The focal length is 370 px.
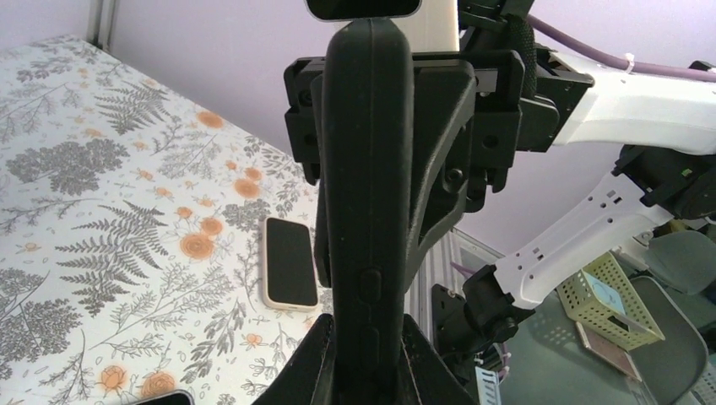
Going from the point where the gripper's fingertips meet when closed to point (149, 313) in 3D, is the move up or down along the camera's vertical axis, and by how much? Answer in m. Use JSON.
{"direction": "down", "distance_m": 0.083}

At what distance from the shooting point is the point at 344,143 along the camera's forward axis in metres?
0.06

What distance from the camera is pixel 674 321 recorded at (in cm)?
85.6

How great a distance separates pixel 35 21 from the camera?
553 mm

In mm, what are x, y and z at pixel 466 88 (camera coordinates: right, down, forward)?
(36, -38, 123)

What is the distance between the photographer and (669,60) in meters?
0.59

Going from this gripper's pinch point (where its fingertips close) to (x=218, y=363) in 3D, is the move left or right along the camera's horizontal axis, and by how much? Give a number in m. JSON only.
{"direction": "left", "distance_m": 0.150}

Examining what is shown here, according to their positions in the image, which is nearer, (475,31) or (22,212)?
(475,31)

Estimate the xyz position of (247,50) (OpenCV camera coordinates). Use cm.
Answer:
(-20.5, -27.8, 66.8)

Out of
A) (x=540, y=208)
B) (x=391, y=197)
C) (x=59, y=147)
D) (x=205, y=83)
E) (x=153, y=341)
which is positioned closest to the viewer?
(x=391, y=197)

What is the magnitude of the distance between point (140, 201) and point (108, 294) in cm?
13.8

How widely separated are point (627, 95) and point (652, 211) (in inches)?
6.76

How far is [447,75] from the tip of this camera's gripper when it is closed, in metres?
0.09

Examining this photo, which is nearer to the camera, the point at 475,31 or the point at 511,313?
the point at 475,31

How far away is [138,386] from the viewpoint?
0.33m

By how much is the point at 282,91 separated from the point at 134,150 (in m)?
0.29

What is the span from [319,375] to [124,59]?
2.765 feet

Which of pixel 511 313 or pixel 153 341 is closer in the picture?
pixel 153 341

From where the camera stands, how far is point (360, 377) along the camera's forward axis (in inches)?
2.72

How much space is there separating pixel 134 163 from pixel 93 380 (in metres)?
0.29

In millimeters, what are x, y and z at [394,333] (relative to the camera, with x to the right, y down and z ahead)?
(7, 25, 70)

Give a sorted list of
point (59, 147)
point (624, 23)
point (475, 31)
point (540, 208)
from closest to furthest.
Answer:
point (475, 31), point (59, 147), point (624, 23), point (540, 208)

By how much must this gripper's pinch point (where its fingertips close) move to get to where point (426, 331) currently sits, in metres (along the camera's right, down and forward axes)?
(0.103, 0.168, 0.475)

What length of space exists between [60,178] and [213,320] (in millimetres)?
252

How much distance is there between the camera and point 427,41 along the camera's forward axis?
15.1cm

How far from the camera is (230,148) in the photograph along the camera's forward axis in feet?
2.09

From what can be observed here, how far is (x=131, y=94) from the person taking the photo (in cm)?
60.1
